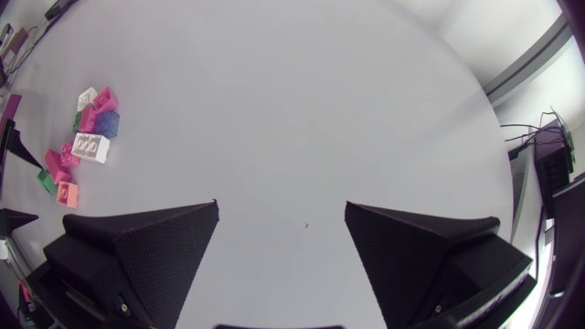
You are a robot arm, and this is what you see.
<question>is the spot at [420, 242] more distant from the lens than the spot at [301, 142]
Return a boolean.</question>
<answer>False</answer>
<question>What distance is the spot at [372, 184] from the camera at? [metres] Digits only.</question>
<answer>0.231</answer>
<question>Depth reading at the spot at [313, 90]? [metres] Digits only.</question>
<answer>0.260</answer>
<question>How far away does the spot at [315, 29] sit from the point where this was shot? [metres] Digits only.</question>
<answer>0.303</answer>
